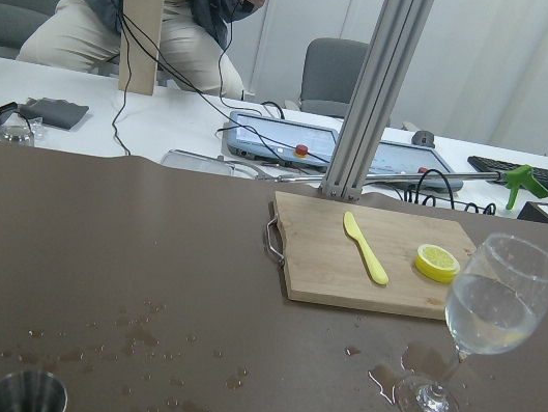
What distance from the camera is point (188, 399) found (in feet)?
1.423

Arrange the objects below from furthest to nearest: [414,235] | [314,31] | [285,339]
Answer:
[314,31]
[414,235]
[285,339]

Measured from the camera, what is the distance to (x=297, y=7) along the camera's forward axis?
2.558 meters

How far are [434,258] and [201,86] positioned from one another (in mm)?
1092

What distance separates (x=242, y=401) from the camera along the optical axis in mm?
446

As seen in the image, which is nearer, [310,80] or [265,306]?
[265,306]

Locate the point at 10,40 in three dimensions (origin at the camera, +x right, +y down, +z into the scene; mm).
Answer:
(-1197, -750, 2184)

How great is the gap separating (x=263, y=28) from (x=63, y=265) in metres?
2.278

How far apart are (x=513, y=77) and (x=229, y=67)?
1.760 meters

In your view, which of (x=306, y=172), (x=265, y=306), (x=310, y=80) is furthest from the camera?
(x=310, y=80)

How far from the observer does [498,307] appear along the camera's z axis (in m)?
0.392

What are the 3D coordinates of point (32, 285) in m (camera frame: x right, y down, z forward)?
(-0.258, 0.085, 0.505)

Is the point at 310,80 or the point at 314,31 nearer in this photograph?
the point at 310,80

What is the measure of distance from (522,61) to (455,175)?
177.6 centimetres

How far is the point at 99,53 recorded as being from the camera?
5.029 ft

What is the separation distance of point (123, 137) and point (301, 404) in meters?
0.797

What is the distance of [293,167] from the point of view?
1.135m

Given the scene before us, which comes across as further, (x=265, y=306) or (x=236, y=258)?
(x=236, y=258)

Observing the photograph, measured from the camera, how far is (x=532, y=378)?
0.569m

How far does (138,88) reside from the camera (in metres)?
1.318

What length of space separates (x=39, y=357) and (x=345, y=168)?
541 millimetres

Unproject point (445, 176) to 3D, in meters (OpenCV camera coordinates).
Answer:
(0.400, -0.067, 1.137)

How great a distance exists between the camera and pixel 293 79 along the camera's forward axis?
2.755 m
